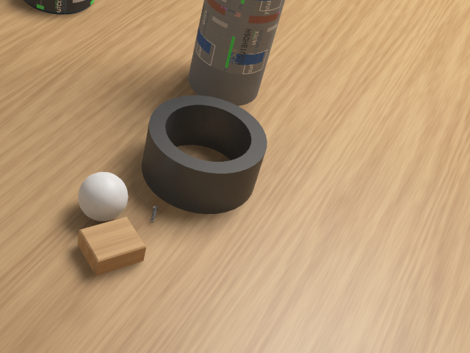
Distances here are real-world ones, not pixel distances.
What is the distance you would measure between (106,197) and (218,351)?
0.147 meters

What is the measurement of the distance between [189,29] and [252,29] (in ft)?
0.556

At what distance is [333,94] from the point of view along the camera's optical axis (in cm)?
81.5

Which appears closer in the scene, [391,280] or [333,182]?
[391,280]

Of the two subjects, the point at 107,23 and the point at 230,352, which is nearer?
the point at 230,352

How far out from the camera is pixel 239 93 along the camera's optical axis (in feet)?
2.461

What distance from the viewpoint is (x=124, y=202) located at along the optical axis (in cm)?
59.2

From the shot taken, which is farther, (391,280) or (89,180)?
(391,280)

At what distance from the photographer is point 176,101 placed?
665 millimetres

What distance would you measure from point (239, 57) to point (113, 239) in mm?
241

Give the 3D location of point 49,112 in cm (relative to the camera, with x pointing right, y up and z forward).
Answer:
(-17.3, 6.0, 69.2)

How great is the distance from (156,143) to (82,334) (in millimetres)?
172

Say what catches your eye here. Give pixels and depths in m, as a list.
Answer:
- block (111, 245): 0.565 m
- ball (103, 196): 0.579 m

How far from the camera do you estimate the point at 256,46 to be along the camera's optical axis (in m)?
0.716

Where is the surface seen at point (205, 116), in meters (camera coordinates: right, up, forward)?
(-0.027, 0.055, 0.679)

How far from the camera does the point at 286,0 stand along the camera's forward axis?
0.951 meters

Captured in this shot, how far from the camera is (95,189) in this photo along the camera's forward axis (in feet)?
1.903

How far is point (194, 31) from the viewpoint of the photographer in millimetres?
850
